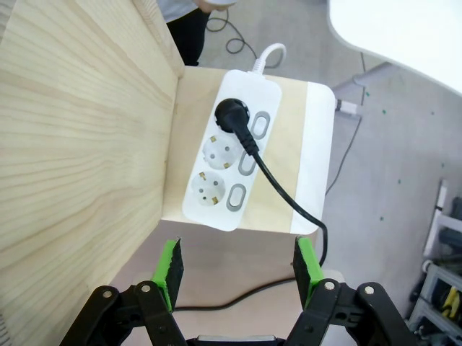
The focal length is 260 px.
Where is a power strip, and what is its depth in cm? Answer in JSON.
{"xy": [224, 173], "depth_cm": 28.8}
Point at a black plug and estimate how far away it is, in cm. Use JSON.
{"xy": [232, 112], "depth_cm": 25.5}
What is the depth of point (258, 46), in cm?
124.0
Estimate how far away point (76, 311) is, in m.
0.109
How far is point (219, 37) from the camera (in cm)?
123.0
